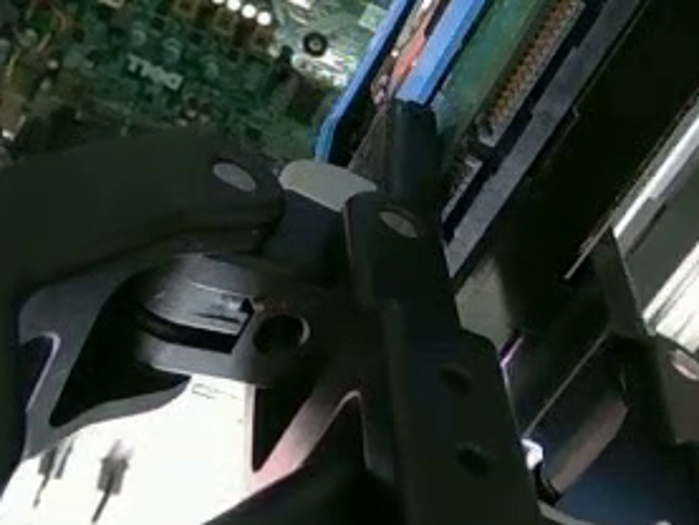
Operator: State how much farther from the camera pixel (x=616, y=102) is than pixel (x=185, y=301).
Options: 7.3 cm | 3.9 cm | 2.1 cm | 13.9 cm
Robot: 2.1 cm
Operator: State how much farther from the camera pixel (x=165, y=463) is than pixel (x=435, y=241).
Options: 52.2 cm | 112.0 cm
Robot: 52.2 cm
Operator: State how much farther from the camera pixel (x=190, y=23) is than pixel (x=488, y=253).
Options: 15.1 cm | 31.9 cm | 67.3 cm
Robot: 31.9 cm
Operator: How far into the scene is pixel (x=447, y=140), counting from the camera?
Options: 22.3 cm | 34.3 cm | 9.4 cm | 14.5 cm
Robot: 14.5 cm
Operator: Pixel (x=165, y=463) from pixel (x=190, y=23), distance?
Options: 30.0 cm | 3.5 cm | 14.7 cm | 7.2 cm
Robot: 30.0 cm
